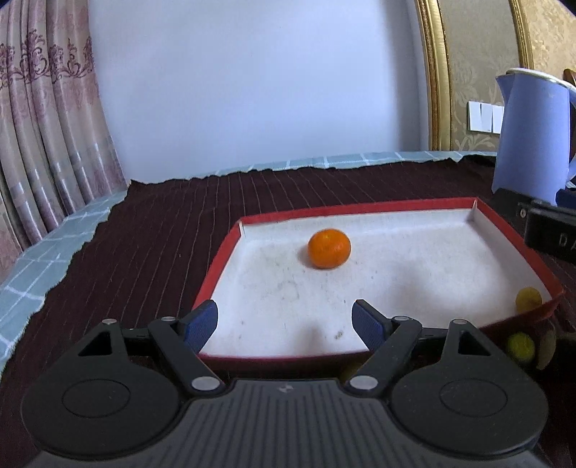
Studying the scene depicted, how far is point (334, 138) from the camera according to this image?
0.83 meters

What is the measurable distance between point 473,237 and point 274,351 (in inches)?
10.50

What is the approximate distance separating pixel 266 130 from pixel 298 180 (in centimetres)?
44.4

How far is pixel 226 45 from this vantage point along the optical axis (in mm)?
705

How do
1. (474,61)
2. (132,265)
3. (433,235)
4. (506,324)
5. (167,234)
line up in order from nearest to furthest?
(506,324)
(433,235)
(132,265)
(167,234)
(474,61)

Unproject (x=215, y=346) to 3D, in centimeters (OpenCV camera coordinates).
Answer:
(-5.8, 8.9, 20.7)

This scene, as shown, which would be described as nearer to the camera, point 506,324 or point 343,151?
point 506,324

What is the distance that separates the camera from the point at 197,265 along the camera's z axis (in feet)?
1.03

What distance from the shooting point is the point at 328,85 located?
2.424 ft

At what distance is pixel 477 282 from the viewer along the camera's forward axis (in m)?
0.21

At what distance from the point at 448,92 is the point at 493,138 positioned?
21.3 centimetres

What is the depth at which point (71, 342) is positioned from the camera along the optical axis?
0.697 ft

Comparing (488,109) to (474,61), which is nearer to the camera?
(474,61)

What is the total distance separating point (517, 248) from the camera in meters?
0.21

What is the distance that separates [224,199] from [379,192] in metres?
0.27

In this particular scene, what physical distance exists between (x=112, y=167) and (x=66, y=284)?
0.90 meters

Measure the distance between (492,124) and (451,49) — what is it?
0.25 m

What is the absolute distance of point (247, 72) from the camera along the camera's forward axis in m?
0.75

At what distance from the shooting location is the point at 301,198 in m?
0.43

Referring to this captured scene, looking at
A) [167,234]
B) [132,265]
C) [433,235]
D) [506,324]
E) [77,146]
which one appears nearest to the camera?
[506,324]

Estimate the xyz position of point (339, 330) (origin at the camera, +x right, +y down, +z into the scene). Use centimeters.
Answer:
(4.3, 7.3, 20.7)

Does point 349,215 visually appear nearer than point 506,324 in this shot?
No

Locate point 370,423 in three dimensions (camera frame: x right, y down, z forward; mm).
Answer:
(18, 39, 45)
